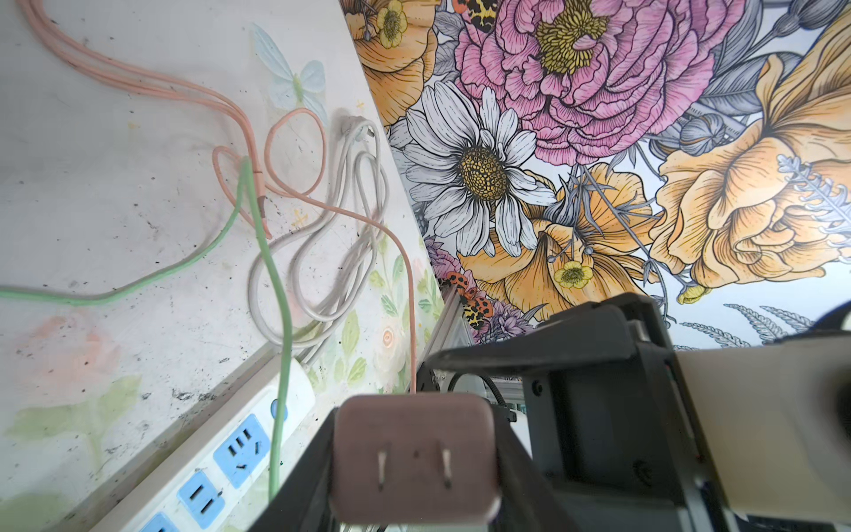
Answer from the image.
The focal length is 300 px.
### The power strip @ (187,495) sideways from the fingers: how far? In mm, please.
Left 145 mm.

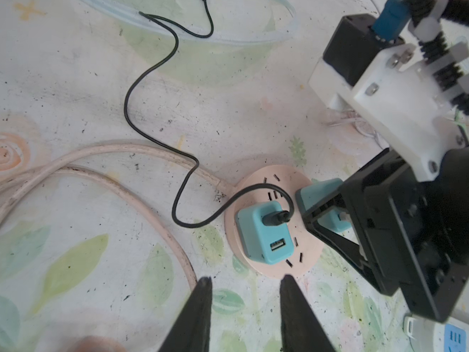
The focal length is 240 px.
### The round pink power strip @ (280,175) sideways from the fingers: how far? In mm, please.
Right 32 mm.

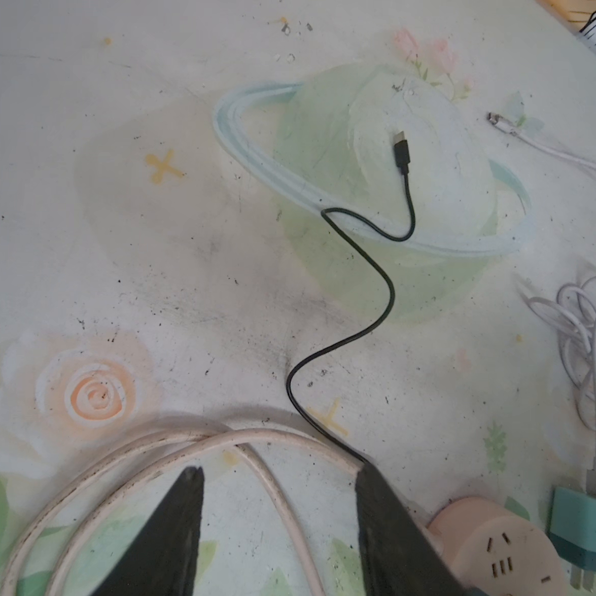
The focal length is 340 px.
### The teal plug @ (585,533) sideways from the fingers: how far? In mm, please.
Right 215 mm.

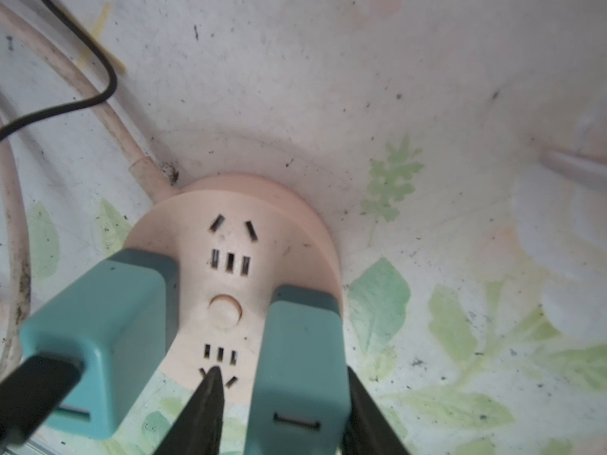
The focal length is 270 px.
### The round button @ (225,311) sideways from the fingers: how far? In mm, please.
Left 23 mm.

